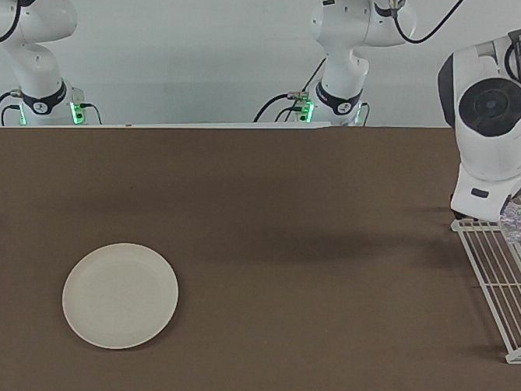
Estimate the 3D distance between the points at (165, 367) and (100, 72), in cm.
132.2
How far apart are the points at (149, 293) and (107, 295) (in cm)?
8.5
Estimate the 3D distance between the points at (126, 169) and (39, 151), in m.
0.226
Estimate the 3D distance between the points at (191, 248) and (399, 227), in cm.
47.2
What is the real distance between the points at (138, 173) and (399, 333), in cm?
66.6
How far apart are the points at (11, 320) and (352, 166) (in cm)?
84.7
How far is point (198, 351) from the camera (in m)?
0.900
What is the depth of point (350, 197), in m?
1.118
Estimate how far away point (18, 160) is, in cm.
117.3
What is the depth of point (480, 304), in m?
0.965
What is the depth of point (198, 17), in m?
1.685
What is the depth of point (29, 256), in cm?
101.5
